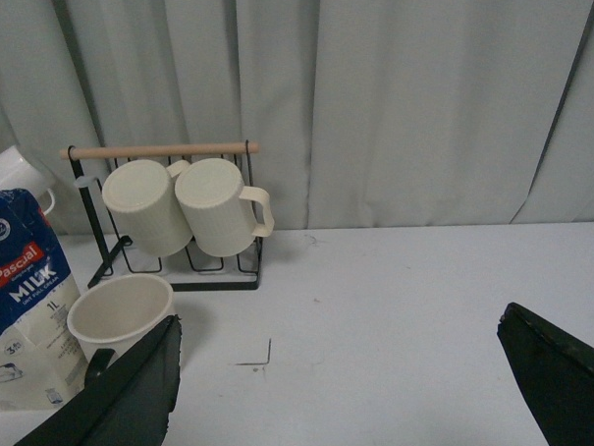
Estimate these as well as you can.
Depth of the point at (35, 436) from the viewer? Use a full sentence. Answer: The range from the camera to the point at (35, 436) is 6.4 cm.
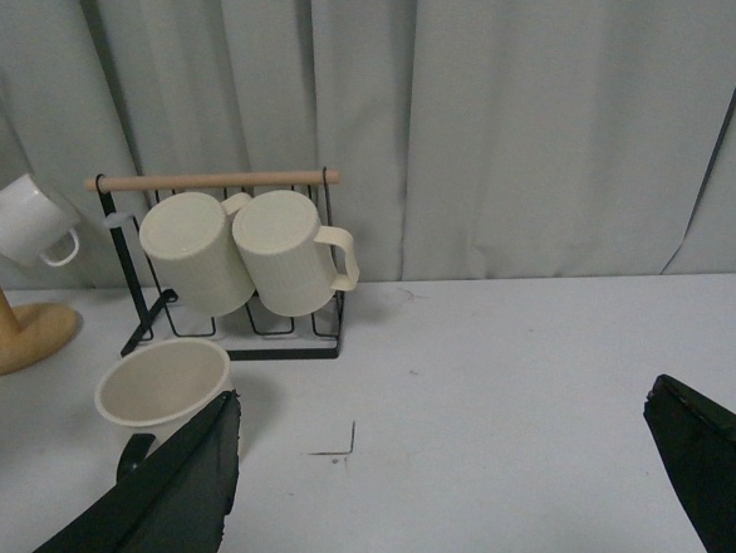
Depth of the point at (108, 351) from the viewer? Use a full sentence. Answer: The range from the camera to the point at (108, 351) is 54.3 cm.
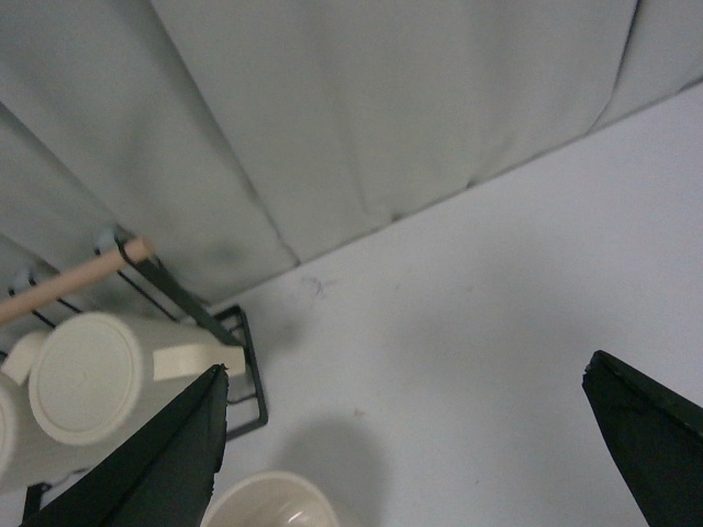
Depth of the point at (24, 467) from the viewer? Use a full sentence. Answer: The range from the camera to the point at (24, 467) is 25.5 cm.
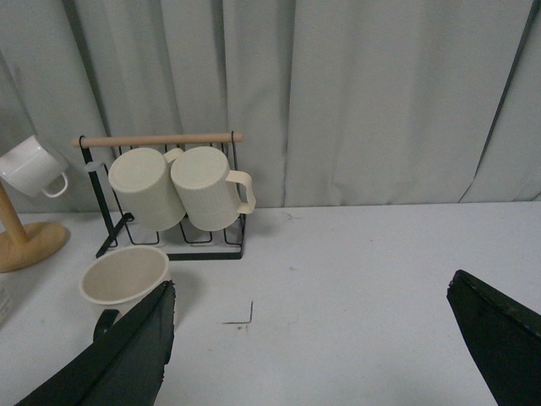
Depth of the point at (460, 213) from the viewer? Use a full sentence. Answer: The range from the camera to the point at (460, 213) is 60.7 cm.
